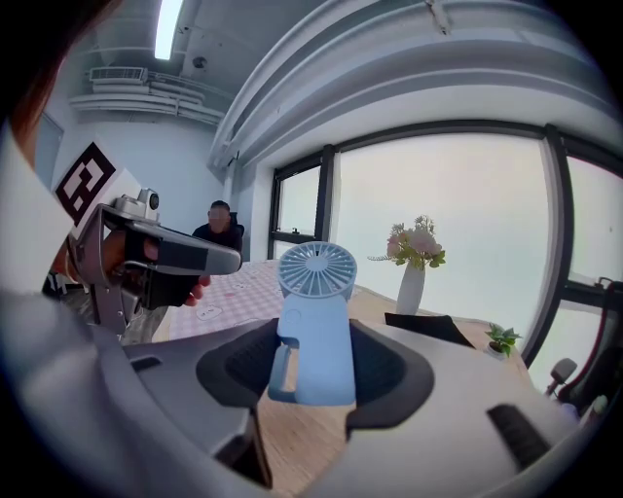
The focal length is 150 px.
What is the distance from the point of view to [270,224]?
1936 mm

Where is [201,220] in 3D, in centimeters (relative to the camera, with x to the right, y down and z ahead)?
(-186.0, -46.4, 202.4)

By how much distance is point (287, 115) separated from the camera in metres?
1.055

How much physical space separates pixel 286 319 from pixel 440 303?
1057 millimetres

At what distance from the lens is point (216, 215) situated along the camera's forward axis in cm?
115.0

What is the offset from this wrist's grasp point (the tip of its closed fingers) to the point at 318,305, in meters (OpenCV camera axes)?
(0.009, -0.013, -0.008)

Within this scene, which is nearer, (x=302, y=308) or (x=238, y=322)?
(x=302, y=308)

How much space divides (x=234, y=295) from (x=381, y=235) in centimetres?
97.3

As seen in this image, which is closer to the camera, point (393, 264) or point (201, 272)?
point (201, 272)

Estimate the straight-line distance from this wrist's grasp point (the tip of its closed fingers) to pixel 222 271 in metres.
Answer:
0.087

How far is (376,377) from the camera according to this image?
0.186ft

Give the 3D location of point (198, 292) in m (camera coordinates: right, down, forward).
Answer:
(-0.124, 0.046, 0.129)

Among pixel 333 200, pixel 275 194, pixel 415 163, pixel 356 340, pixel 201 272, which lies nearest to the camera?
pixel 356 340

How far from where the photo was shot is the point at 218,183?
2121mm

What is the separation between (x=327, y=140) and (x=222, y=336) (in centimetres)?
145.1

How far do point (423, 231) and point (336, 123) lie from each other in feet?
3.300

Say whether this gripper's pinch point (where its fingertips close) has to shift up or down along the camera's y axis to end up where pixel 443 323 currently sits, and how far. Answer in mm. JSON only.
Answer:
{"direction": "down", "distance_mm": 185}

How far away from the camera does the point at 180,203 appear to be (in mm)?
1752

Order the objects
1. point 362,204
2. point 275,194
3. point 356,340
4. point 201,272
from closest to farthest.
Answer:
point 356,340, point 201,272, point 362,204, point 275,194

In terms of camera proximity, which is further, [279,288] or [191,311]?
[279,288]

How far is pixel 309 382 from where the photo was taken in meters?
0.063

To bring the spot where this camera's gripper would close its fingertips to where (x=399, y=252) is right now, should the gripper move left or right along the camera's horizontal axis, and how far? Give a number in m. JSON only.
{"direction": "right", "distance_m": 0.243}

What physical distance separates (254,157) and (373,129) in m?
1.605

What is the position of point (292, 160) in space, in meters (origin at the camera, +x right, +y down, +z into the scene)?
(-0.269, -1.040, 1.580)

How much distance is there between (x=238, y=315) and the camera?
0.388 meters

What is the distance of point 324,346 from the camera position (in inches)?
3.09

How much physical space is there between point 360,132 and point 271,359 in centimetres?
135.8
